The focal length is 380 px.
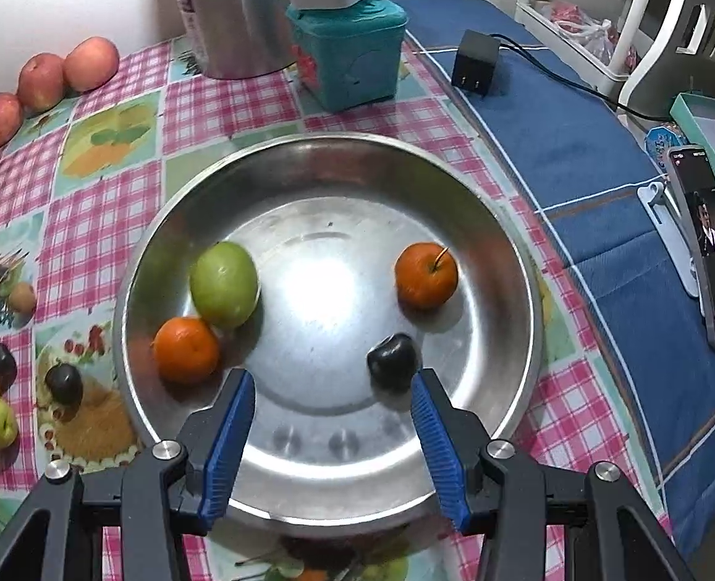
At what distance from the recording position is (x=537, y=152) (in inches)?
10.82

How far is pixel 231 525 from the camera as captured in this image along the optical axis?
161 mm

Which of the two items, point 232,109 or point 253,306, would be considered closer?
point 253,306

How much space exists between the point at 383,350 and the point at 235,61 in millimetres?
297

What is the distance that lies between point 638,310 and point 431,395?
0.705 ft

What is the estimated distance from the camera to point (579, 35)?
0.359 meters

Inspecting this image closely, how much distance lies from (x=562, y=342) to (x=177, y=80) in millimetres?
416

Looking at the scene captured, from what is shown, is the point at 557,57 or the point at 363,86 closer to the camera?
the point at 363,86

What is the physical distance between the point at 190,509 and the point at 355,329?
6.09 inches

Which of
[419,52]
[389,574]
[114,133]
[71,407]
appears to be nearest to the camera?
[389,574]

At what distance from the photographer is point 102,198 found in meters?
0.251

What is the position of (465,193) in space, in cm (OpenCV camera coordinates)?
(6.5, -5.7, 21.6)

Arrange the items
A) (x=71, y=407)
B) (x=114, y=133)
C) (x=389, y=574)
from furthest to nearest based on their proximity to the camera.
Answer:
(x=114, y=133)
(x=71, y=407)
(x=389, y=574)

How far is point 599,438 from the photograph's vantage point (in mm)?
175

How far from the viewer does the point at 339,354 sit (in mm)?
204

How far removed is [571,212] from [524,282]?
4.27 inches

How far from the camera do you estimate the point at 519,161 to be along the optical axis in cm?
26.9

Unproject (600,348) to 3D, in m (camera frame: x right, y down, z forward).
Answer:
(0.157, 0.038, 0.206)

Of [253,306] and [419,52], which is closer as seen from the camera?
[253,306]

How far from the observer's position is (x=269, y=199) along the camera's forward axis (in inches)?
9.48

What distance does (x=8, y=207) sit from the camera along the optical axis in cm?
24.8

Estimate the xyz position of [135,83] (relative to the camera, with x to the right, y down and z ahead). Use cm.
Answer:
(-24.2, -23.0, 32.1)

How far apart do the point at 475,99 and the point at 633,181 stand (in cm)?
16.8
